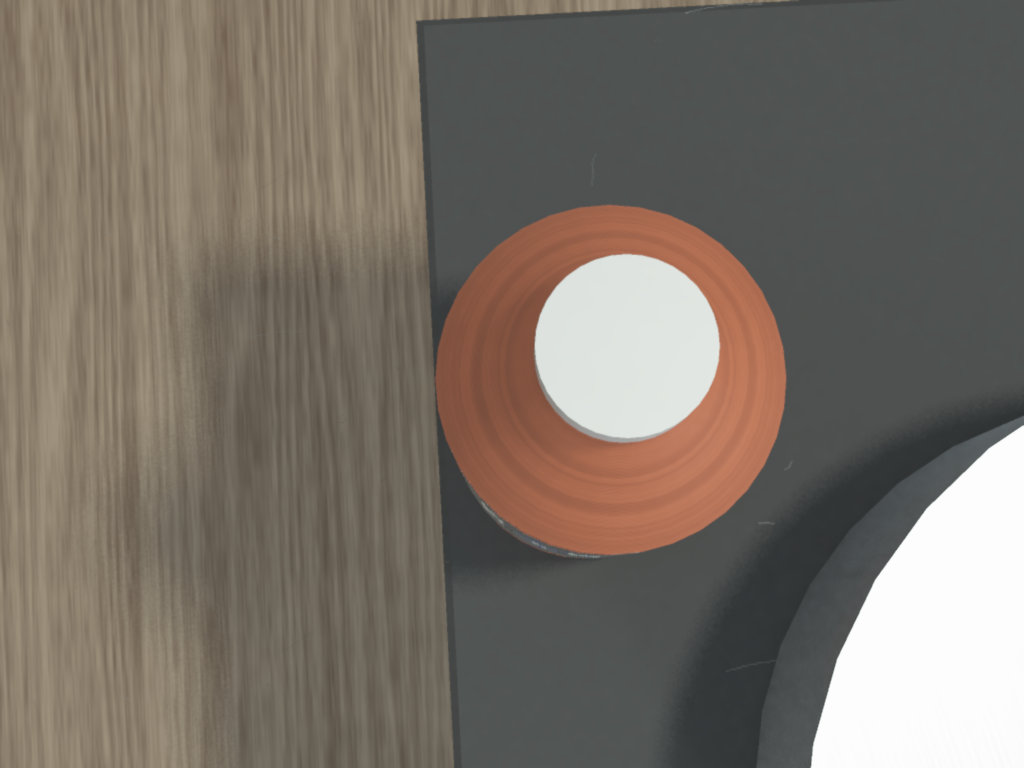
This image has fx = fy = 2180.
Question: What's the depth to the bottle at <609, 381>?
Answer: It's 35.3 cm away.

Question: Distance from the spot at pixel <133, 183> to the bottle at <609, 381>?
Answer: They're about 101.3 cm apart.

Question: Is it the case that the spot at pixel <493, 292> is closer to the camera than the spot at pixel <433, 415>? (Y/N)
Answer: Y

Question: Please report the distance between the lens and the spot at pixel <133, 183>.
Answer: Estimated at 132.8 cm.

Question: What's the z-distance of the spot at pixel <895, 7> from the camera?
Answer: Around 56.0 cm.

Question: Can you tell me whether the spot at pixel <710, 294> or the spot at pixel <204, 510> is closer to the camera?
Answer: The spot at pixel <710, 294> is the nearer one.

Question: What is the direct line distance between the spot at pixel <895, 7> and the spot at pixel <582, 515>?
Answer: 21.9 cm

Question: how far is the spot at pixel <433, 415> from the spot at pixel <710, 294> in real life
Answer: About 92.8 cm.

